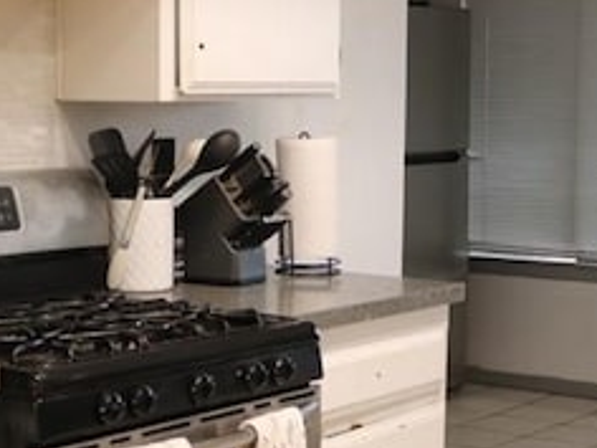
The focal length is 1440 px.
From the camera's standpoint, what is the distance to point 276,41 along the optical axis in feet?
11.4

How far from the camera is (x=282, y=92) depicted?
351 cm

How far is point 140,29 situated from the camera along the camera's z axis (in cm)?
320

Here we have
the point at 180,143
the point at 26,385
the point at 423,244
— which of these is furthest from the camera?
the point at 423,244

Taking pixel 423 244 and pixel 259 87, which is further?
pixel 423 244

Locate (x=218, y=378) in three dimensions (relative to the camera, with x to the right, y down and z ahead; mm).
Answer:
(-147, 283, 2647)

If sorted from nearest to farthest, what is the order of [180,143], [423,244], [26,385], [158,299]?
1. [26,385]
2. [158,299]
3. [180,143]
4. [423,244]

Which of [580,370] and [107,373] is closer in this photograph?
[107,373]

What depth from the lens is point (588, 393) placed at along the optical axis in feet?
21.6

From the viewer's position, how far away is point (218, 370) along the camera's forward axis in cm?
265

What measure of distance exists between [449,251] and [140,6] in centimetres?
339

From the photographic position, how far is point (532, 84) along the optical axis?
21.6 ft

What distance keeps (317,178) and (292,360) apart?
82 centimetres

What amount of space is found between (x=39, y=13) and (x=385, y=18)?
1.34m

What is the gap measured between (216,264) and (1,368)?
42.3 inches

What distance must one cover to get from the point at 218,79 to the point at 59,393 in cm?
116

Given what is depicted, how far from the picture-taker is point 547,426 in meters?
6.03

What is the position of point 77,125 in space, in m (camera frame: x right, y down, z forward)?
(-0.52, -0.23, 3.38)

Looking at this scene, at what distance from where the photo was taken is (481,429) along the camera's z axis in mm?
5974

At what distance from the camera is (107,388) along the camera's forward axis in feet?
7.95

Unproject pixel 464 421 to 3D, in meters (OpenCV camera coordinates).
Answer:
(0.69, 0.83, 6.11)

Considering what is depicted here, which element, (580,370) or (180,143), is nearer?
(180,143)

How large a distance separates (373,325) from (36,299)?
74 cm
